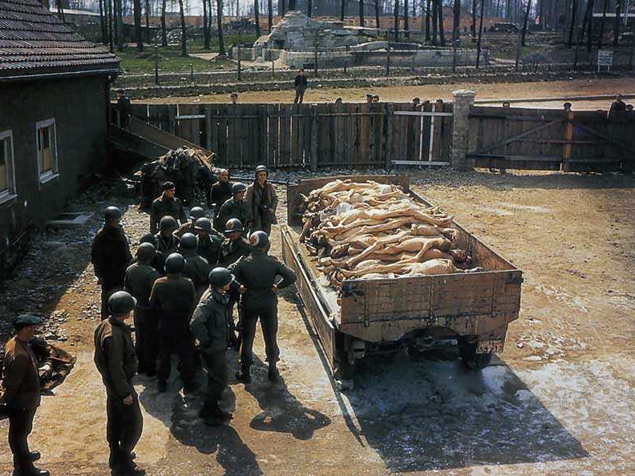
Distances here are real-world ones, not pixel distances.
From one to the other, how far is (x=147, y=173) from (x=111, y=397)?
32.0ft

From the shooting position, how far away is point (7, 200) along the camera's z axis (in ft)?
39.5

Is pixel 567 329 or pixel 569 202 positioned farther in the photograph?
pixel 569 202

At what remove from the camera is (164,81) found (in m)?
40.4

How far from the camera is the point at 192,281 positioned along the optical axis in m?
8.21

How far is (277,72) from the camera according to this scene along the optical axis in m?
45.4

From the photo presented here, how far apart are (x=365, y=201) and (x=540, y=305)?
307 cm

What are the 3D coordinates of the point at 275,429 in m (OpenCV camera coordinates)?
(-0.43, 1.94, 7.30)

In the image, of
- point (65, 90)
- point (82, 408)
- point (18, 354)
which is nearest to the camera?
point (18, 354)

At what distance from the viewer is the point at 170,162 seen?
15.6 meters

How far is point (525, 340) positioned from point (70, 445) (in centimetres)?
580

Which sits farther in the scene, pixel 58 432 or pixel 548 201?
pixel 548 201

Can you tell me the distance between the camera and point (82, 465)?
21.7ft

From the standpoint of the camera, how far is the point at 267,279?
318 inches

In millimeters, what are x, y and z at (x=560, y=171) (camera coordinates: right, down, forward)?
(6957, -1891, 20656)

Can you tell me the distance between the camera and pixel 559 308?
10.7 m

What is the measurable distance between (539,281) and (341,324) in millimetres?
5460

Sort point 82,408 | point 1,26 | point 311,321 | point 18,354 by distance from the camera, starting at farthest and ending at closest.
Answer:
point 1,26, point 311,321, point 82,408, point 18,354

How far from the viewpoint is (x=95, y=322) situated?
32.7 feet

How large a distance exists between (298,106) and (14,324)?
47.4 ft

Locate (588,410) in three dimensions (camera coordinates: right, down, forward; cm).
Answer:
(291, 186, 776)

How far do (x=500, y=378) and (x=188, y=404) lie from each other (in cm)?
361

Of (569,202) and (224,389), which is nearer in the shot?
(224,389)
